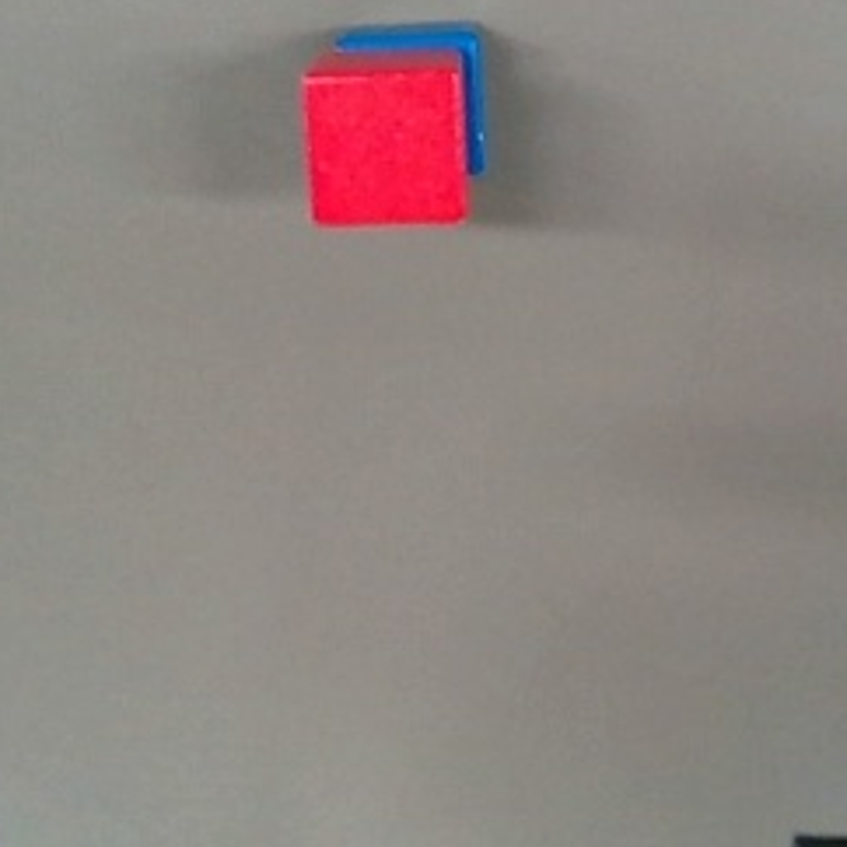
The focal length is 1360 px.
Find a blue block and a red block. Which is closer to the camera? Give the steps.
Blue block: pixel (421, 36), depth ≈ 47.5 cm
Red block: pixel (383, 110), depth ≈ 41.8 cm
Comparison: 41.8 < 47.5
Closer to the camera: red block
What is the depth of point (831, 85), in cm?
51.5
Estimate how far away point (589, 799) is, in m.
0.628
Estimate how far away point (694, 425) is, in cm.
56.3
